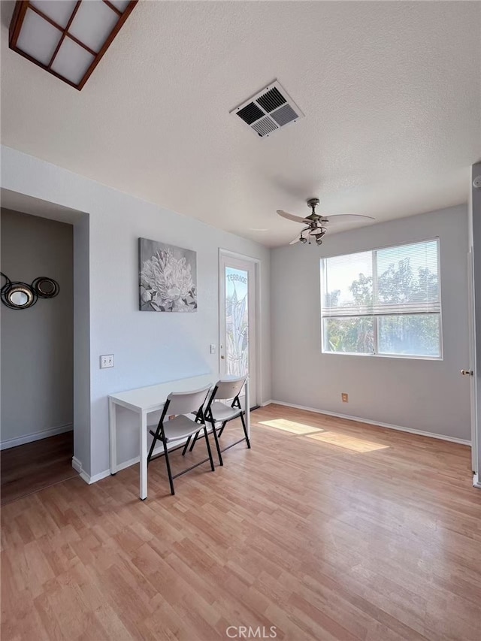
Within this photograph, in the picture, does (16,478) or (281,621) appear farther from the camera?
(16,478)

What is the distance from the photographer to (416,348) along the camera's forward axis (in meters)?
3.40

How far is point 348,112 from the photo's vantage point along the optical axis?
1674 mm

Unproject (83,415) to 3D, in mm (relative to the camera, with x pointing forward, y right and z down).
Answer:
(2502, -1437, 868)

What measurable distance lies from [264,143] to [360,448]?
122 inches

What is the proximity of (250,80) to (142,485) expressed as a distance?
9.15ft

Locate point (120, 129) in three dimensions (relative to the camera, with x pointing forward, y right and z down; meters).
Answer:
(1.81, -0.80, -1.27)

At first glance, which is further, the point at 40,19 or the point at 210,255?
the point at 210,255

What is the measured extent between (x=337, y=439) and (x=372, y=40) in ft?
11.1

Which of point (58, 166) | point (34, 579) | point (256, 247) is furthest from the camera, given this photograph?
point (256, 247)

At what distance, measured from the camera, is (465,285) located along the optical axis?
9.97ft

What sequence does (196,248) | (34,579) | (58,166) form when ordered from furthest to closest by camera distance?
1. (196,248)
2. (58,166)
3. (34,579)

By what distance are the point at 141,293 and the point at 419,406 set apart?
138 inches

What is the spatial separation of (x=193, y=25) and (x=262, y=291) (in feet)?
11.6

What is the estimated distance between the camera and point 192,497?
7.13 ft

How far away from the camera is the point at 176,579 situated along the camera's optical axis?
4.84 ft

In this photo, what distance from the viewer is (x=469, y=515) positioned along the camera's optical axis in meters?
1.94

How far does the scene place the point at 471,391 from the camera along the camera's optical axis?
247 cm

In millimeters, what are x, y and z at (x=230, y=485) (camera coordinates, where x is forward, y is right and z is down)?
(2338, -87, 1410)

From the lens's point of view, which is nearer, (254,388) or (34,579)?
(34,579)

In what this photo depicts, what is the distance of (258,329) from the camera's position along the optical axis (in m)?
4.53

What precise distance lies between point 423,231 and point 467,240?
1.48 ft

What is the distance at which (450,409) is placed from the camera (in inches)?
124
